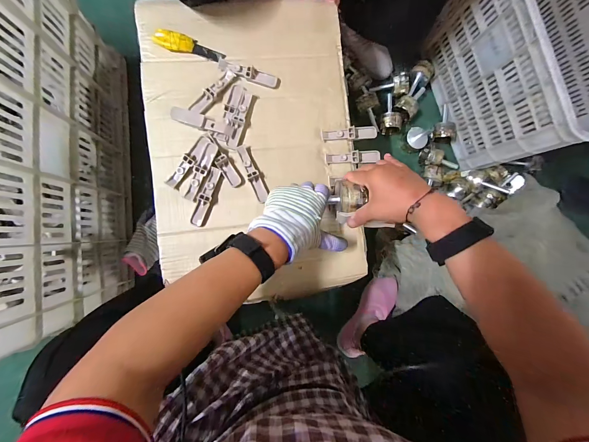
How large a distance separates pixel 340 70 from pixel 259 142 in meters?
0.197

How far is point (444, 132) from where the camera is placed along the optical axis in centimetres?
72.9

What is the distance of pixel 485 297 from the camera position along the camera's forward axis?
0.258 metres

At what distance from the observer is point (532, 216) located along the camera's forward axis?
0.630m

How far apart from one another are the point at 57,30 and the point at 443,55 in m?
0.880

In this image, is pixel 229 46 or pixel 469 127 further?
pixel 469 127

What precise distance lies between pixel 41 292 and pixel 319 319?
0.554m

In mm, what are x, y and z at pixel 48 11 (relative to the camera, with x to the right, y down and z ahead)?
(-423, -360, 448)

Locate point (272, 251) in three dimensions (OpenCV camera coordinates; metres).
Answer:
(-0.026, 0.037, 0.315)

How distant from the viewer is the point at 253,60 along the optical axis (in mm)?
446

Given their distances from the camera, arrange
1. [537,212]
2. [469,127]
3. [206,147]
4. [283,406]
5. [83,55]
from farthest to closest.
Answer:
1. [469,127]
2. [537,212]
3. [83,55]
4. [206,147]
5. [283,406]

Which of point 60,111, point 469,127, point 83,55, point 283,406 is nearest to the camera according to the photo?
point 283,406

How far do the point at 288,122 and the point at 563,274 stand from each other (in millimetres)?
756

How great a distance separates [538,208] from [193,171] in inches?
30.95

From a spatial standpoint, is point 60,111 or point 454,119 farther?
point 454,119

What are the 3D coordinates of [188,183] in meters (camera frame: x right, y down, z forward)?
(-0.173, -0.061, 0.423)

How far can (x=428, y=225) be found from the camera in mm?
295

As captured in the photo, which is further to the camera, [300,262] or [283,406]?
[300,262]

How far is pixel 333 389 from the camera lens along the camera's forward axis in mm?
389

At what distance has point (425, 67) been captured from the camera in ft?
2.413

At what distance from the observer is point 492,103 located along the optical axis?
0.640 metres

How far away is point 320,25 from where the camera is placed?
1.522ft

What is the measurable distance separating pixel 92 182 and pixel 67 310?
0.260m
